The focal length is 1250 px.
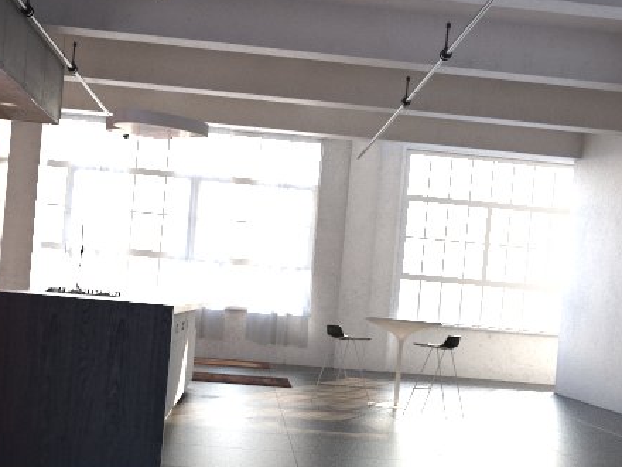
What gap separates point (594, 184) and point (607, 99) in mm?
2227

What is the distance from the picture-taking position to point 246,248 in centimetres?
2083

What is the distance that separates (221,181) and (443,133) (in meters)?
4.28

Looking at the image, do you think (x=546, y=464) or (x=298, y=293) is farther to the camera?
(x=298, y=293)

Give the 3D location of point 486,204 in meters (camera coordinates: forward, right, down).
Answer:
(21.24, 2.99, -0.49)

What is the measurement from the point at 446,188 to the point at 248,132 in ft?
11.3

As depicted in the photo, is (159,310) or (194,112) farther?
(194,112)

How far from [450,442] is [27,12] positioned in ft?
16.6

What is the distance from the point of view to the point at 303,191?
818 inches

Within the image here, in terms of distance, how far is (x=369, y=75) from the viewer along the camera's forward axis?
1530 centimetres

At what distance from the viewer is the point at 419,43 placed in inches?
489

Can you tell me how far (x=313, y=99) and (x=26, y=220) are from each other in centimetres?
492

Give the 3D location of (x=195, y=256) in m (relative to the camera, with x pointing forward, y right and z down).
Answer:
(20.66, -1.88, 0.39)

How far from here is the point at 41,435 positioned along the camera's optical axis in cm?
688

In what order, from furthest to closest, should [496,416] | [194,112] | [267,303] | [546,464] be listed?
1. [267,303]
2. [194,112]
3. [496,416]
4. [546,464]

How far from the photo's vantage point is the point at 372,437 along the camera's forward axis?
32.6 ft

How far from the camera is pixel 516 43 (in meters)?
12.5

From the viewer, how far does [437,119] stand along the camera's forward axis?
1819 cm

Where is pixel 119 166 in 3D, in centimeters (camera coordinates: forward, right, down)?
(2068, -311, -108)

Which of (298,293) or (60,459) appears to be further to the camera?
(298,293)

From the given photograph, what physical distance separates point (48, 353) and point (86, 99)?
451 inches

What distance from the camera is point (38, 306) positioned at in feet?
22.7

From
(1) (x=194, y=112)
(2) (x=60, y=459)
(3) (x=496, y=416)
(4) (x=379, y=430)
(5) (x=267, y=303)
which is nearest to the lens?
(2) (x=60, y=459)
